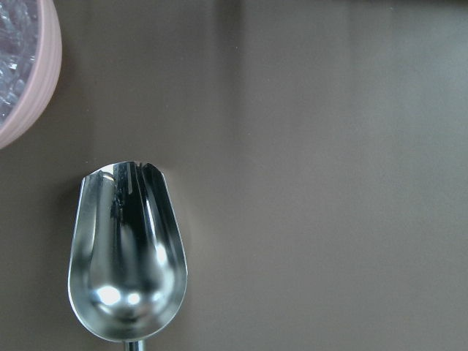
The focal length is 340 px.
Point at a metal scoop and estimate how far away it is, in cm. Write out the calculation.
Position in the image: (127, 272)
Edges: (71, 249), (185, 262)
Size in pixels = sqrt((185 - 71)**2 + (262 - 249)**2) = 115 px
Actual size ~ 9.4 cm
Depth = focal length * actual size / size in pixels = 340 * 9.4 / 115 = 27.8 cm
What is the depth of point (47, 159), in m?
0.31
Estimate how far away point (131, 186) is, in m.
0.29
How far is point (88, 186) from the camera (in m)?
0.29
